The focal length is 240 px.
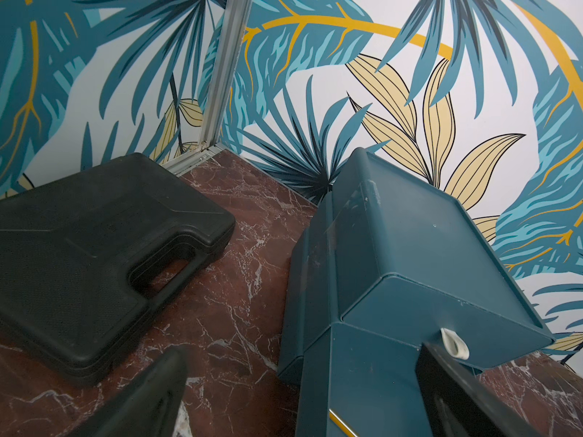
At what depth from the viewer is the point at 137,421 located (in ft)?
0.232

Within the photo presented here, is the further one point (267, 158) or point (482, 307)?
point (267, 158)

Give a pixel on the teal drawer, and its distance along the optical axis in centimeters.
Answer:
(407, 241), 21.4 centimeters

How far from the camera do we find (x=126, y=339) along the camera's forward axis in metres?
0.238

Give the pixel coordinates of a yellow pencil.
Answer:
(339, 419)

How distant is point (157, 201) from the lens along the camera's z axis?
0.334 meters

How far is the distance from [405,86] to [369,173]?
300mm

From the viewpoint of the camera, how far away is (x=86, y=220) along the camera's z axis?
0.278m

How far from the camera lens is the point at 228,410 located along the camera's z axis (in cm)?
27.0

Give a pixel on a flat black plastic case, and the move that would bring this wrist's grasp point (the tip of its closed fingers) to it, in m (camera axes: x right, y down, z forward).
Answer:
(78, 256), offset (-0.214, -0.015, 0.155)

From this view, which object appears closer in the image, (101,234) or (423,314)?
(423,314)

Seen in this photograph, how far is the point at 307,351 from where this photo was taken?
0.247 m

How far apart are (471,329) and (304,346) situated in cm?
15.8

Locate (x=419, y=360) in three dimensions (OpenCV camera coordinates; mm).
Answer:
(50, 51, 92)

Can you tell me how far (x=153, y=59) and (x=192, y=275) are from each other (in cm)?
32.0

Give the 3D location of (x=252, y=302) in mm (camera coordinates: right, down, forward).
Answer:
(-56, 116, 367)

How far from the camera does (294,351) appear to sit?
0.275 m

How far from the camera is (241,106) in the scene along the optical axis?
1.933ft

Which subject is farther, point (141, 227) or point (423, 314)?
point (141, 227)

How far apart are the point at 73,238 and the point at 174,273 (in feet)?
0.387
